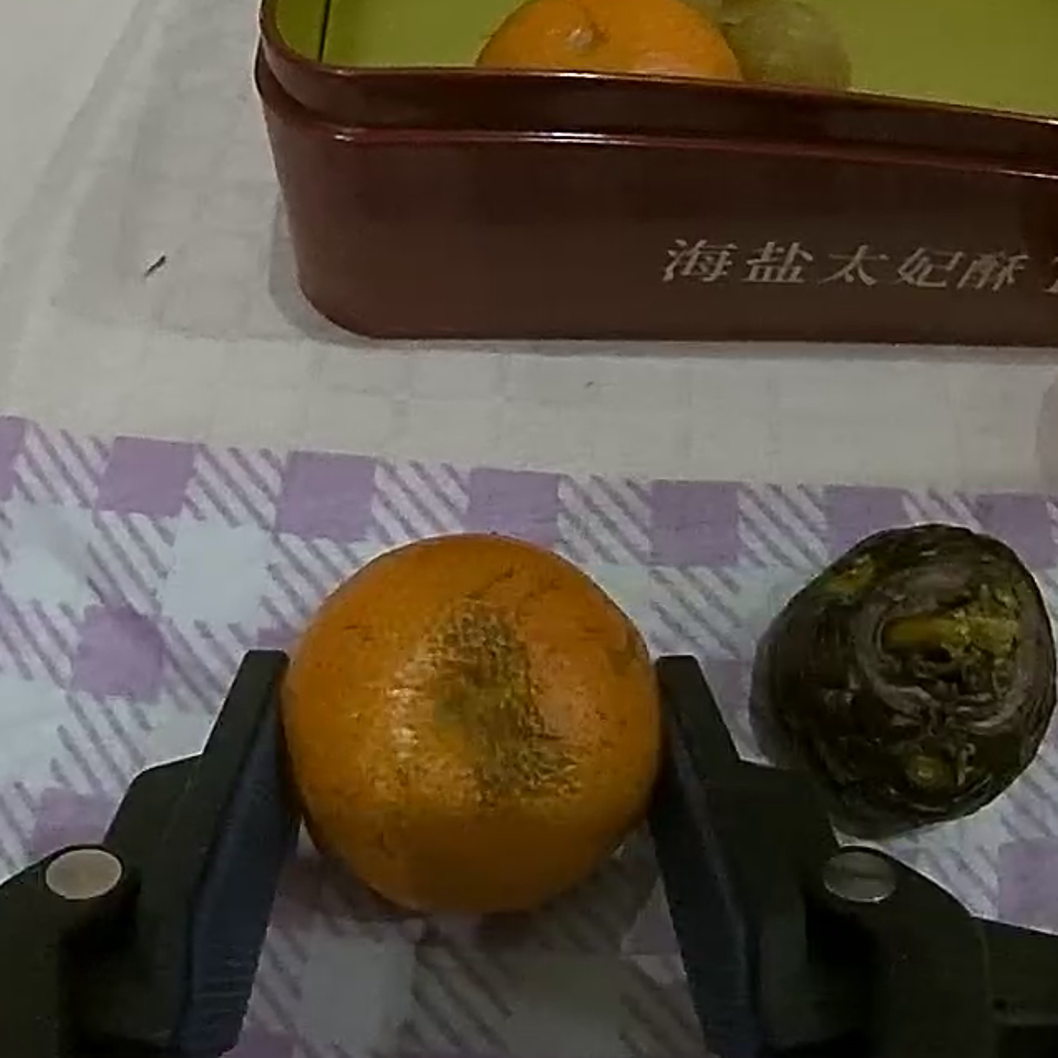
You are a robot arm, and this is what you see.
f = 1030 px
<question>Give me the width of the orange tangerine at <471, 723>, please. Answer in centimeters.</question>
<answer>Approximately 3.8 centimeters</answer>
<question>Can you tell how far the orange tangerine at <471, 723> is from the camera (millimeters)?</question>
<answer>Approximately 95 millimeters</answer>
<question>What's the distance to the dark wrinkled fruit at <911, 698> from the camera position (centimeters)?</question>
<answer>Approximately 10.7 centimeters</answer>
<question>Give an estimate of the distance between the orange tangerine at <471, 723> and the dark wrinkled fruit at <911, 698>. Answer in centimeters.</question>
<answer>Approximately 5.2 centimeters</answer>
